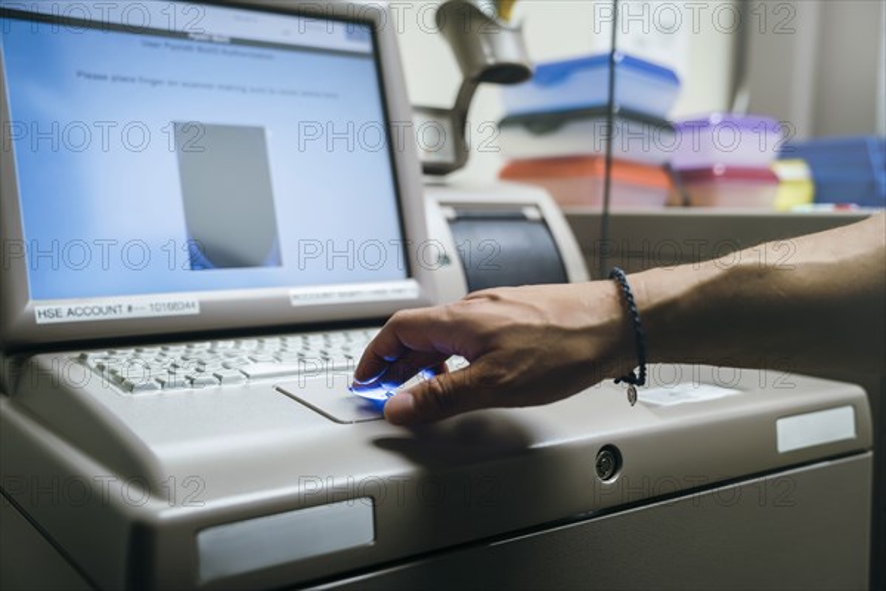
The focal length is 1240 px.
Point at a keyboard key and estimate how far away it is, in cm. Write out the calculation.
Position in the image: (270, 370)
Edges: (241, 371), (303, 368)
Size in the image = √((303 − 241)² + (371 − 368)²) = 62 px
Actual size ≈ 4.7 cm
Depth = focal length × actual size / size in the image = 1240 × 4.7 / 62 = 94.0 cm
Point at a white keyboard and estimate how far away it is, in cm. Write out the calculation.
Position in the image: (228, 361)
Edges: (80, 361), (372, 337)
Size in the image = √((372 − 80)² + (361 − 337)²) = 293 px
Actual size ≈ 23.1 cm
Depth = focal length × actual size / size in the image = 1240 × 23.1 / 293 = 97.8 cm
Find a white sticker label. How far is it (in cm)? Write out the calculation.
Position in the image: (115, 311)
Edges: (34, 315), (198, 306)
Size in the image = √((198 − 34)² + (315 − 306)²) = 164 px
Actual size ≈ 13.4 cm
Depth = focal length × actual size / size in the image = 1240 × 13.4 / 164 = 101.3 cm
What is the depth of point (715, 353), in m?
0.948
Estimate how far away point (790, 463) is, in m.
0.987
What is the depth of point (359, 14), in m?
1.200
